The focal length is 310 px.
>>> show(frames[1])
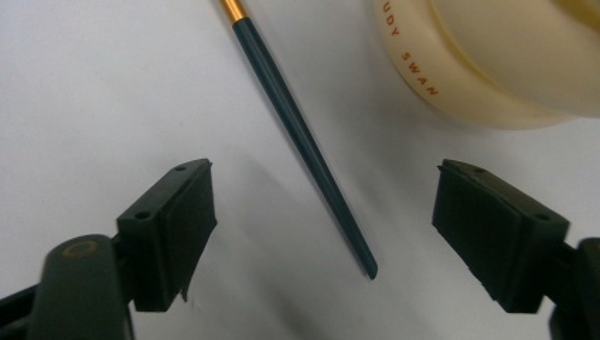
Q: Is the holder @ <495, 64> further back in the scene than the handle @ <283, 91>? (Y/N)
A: N
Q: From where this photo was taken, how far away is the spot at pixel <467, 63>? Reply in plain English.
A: Depth: 0.086 meters.
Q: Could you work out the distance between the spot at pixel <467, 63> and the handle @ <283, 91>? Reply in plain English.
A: That's roughly 0.059 meters.
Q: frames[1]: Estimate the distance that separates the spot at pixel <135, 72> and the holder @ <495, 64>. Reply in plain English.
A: Just about 0.115 meters.
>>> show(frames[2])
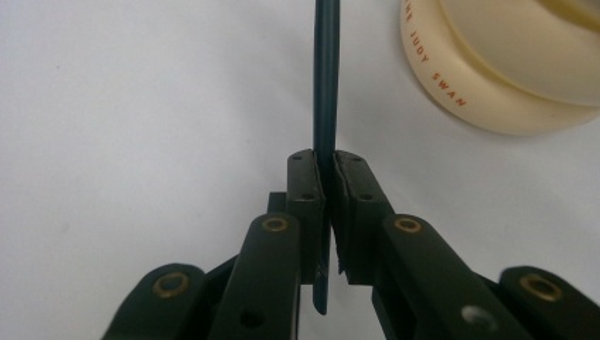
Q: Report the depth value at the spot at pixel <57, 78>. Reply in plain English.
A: I'd estimate 0.138 meters.
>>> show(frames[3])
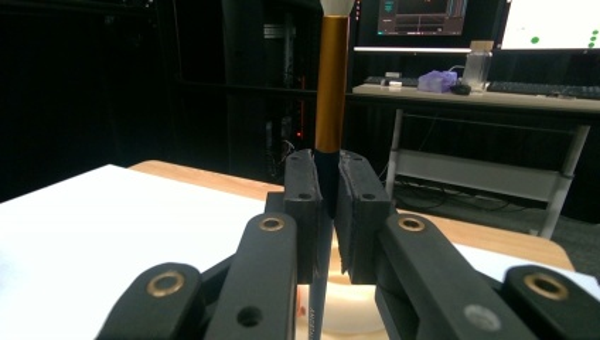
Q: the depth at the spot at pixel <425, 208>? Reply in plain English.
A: Roughly 1.885 meters from the viewpoint.
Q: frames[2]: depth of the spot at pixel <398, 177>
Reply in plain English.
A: It's roughly 0.140 meters from the lens.
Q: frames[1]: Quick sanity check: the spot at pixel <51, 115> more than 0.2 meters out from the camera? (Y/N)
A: N
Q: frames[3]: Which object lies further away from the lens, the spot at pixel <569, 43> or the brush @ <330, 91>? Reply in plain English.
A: The spot at pixel <569, 43> is deeper.
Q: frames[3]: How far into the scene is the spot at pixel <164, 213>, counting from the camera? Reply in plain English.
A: Roughly 0.462 meters.
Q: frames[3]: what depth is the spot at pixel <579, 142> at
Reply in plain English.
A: Somewhere near 1.236 meters.
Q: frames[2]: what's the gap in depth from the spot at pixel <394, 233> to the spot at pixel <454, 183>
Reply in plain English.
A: Around 0.074 meters deeper.
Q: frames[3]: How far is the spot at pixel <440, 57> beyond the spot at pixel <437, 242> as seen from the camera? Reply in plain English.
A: Something like 1.433 meters.
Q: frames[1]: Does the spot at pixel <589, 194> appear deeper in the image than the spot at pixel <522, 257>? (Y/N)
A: Y
